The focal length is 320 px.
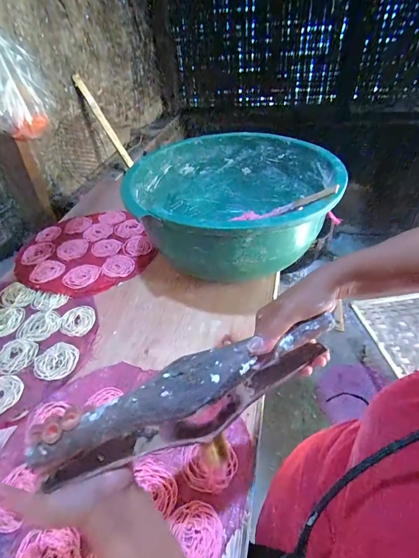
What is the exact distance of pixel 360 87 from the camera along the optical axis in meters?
1.850

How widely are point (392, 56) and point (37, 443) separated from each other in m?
2.240

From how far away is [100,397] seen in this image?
530 mm

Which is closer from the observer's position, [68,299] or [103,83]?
[68,299]

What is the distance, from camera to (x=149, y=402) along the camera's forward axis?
294 millimetres

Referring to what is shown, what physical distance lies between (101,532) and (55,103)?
4.182 ft

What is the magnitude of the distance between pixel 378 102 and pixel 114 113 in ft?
4.431

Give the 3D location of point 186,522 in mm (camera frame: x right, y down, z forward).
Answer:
(-27, 296, 389)

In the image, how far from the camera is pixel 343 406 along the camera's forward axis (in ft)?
5.107

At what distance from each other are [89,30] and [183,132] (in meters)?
0.954

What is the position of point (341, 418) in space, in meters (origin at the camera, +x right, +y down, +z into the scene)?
(0.629, 0.662, 1.520)

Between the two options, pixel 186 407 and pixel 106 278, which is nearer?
pixel 186 407

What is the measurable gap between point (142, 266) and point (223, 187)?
0.352 metres

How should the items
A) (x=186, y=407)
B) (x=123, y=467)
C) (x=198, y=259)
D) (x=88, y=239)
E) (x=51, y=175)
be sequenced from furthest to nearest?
(x=51, y=175), (x=88, y=239), (x=198, y=259), (x=123, y=467), (x=186, y=407)

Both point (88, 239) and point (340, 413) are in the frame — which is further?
point (340, 413)

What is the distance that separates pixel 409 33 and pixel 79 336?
205.0cm

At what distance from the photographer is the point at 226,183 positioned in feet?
3.023

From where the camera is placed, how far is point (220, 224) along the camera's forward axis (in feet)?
1.756

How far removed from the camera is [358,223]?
2258mm

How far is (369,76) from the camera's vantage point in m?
1.785

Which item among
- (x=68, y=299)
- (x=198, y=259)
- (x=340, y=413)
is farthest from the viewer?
(x=340, y=413)

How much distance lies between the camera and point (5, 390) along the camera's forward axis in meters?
0.536

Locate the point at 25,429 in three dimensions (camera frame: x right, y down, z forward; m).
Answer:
(-0.283, 0.231, 0.492)
